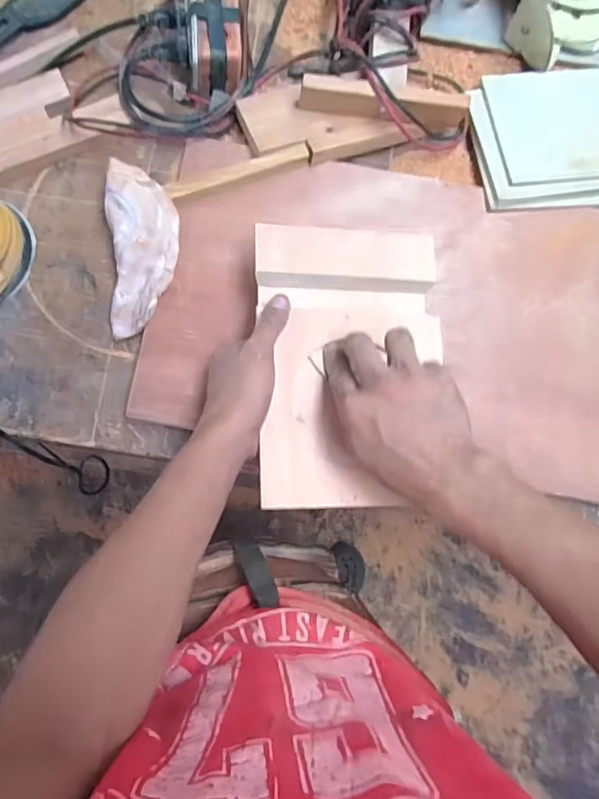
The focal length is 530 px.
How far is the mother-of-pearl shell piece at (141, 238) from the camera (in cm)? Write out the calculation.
Edge pixels: (114, 157), (124, 340)
True span ≈ 17.8 cm
Span in the image = sqrt((124 - 114)^2 + (340 - 157)^2) = 183 px
Depth = focal length * true span / span in the image = 530 * 17.8 / 183 = 51.6 cm
